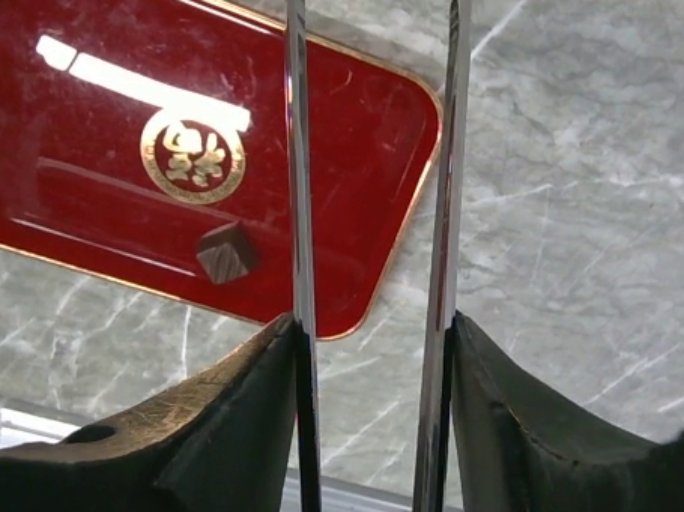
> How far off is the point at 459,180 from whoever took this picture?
~32.2 centimetres
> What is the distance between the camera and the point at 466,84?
~29.9 centimetres
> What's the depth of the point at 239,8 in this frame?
~28.7 centimetres
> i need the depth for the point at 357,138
~31.9 centimetres
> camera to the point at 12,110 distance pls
~32.3 centimetres
